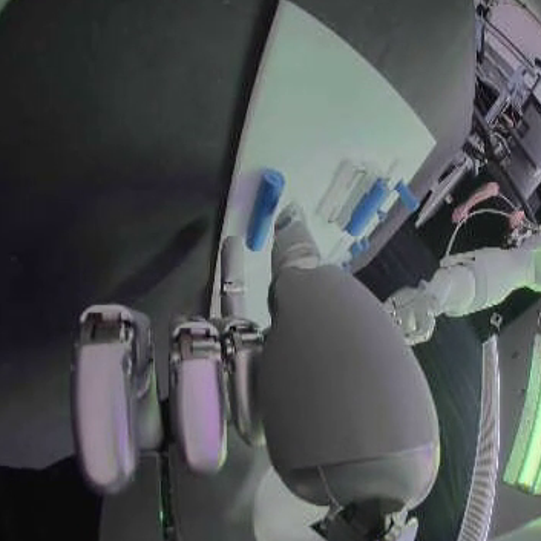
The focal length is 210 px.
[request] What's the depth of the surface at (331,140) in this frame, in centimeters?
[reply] 14.1 cm.
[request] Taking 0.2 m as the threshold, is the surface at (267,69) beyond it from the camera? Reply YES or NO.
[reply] NO.
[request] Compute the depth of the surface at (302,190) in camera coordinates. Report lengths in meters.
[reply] 0.166 m.
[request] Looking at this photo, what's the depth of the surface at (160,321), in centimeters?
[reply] 16.6 cm.
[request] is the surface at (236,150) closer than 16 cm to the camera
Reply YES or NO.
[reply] YES.
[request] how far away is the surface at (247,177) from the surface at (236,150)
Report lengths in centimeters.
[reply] 1.7 cm.
